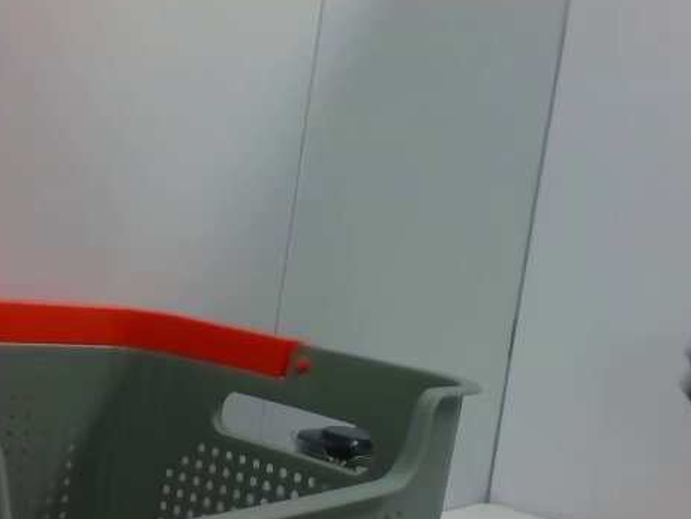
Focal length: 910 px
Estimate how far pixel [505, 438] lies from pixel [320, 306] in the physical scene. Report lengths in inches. 14.4 in.
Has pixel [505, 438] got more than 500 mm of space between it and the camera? Yes.
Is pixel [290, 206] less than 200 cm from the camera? Yes.
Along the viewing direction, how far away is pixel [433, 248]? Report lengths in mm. 855 mm.
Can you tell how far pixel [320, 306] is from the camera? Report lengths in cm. 73.9 cm.
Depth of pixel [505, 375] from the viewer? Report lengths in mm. 1003 mm.
